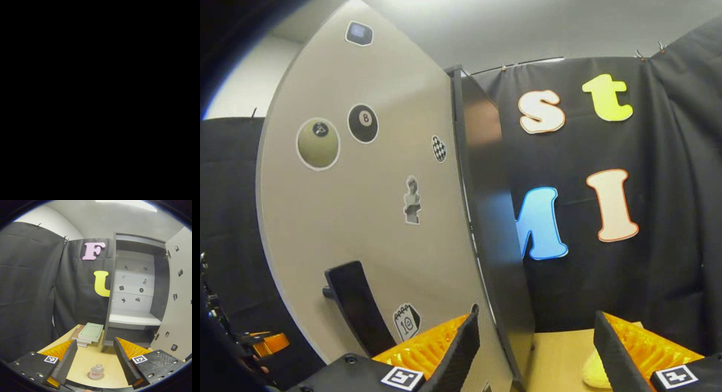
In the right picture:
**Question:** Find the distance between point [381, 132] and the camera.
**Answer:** 0.26 m

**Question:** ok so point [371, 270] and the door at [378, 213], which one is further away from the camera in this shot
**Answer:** the door at [378, 213]

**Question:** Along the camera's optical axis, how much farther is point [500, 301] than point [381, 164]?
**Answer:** 0.17 m

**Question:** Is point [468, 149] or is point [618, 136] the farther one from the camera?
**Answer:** point [618, 136]

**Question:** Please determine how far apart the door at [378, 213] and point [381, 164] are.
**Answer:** 0.06 m

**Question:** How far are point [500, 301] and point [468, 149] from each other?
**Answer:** 0.34 m

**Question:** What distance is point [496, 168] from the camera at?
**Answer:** 0.59 m

